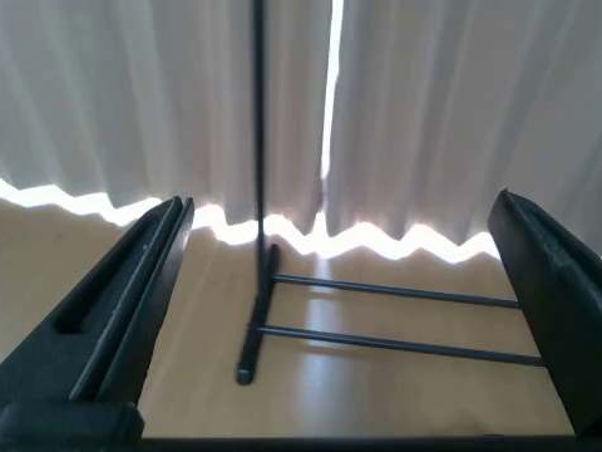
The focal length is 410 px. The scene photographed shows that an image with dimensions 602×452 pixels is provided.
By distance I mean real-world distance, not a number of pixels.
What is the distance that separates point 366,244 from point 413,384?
0.419m

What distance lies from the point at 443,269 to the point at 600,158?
447mm

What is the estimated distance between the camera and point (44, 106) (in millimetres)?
1062

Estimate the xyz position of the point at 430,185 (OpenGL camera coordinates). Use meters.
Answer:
(0.333, 0.105, -1.033)

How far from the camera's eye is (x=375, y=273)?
3.489ft

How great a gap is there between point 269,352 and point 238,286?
0.200 meters

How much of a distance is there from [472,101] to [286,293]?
61.8 cm

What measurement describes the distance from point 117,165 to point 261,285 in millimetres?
551

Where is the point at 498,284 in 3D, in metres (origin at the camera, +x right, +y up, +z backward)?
(0.515, -0.152, -1.041)

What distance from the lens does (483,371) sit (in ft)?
2.800

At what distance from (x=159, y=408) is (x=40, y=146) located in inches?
32.50

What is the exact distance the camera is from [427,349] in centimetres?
88.0

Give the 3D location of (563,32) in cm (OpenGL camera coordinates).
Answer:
(51.8, 38.3, -77.9)

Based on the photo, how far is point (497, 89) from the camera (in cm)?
86.4

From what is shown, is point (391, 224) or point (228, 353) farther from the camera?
point (391, 224)

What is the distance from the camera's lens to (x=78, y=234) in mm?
1133

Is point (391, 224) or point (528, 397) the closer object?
point (528, 397)

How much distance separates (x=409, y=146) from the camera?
0.974 metres

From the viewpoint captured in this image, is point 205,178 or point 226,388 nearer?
point 226,388

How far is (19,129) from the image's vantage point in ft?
3.696

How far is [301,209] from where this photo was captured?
3.734 feet
